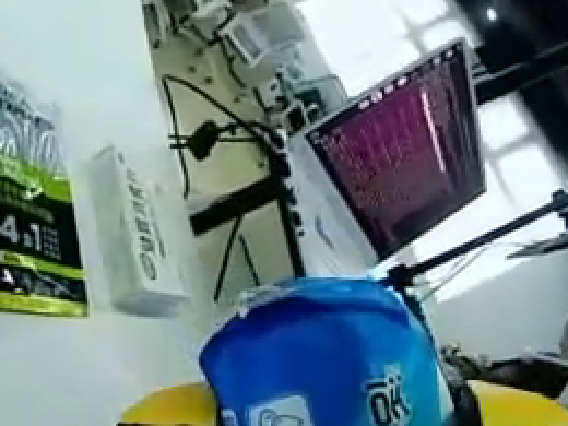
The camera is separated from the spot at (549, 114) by 12.7 ft.
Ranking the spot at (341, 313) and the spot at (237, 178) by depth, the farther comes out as the spot at (237, 178).
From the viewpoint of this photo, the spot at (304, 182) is 1.7 ft away.
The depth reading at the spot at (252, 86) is 14.5 ft.
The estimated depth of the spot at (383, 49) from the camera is 15.3 ft.
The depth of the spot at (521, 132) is 13.7 ft.
